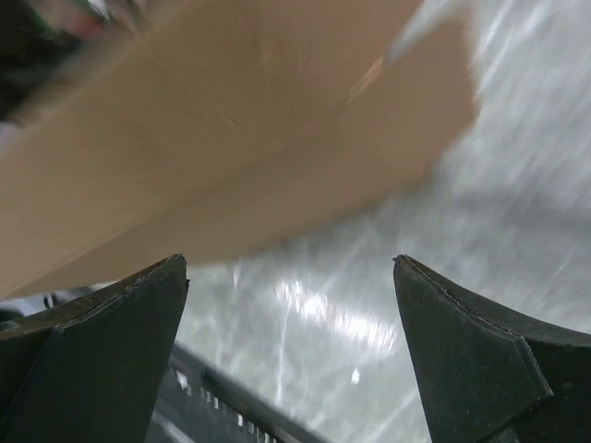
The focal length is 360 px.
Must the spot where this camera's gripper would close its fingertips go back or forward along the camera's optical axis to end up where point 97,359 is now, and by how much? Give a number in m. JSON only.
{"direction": "back", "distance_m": 0.063}

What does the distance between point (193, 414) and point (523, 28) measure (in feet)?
1.779

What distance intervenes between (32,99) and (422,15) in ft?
1.312

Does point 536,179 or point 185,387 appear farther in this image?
point 185,387

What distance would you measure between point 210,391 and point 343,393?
0.584 ft

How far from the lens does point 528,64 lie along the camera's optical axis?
0.312m

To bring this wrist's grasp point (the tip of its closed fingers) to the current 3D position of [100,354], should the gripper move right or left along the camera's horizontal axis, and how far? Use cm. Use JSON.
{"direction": "left", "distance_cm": 4.4}

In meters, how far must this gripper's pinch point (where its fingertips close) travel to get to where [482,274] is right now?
0.229

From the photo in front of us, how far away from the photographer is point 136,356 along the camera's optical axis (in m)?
0.105

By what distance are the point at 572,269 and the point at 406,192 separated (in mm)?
147

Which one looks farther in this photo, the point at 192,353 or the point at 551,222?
the point at 192,353

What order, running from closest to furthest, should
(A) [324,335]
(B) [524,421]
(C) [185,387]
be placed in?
(B) [524,421] < (A) [324,335] < (C) [185,387]

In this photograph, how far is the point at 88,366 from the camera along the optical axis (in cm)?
8.2

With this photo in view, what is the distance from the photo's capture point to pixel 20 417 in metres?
0.066

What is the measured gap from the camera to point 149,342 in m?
0.113

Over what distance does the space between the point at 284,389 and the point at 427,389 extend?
31.0 centimetres

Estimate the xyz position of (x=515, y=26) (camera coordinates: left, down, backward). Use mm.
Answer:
(-191, -173, -321)

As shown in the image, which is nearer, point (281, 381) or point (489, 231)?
point (489, 231)

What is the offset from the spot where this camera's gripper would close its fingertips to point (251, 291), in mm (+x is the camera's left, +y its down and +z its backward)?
(54, 65, -277)

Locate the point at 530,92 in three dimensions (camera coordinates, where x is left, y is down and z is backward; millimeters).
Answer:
(-196, -109, -309)

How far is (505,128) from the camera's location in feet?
1.034

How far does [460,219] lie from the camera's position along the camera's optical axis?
0.325 metres

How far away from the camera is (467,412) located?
0.084m

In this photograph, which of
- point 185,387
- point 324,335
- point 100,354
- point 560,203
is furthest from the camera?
point 185,387

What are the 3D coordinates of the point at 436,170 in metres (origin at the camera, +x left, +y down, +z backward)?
(-0.126, -0.046, -0.340)

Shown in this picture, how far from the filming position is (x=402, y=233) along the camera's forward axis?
34.8cm

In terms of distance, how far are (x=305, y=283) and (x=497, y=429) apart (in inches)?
12.65
